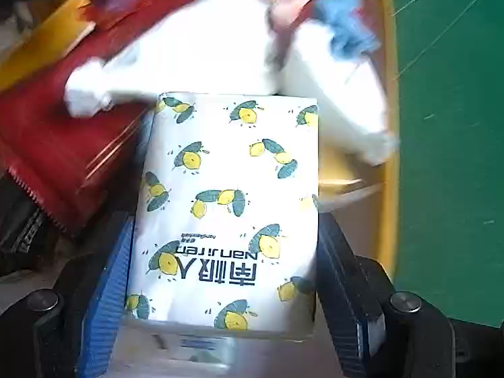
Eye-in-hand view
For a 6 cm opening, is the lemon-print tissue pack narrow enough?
Yep
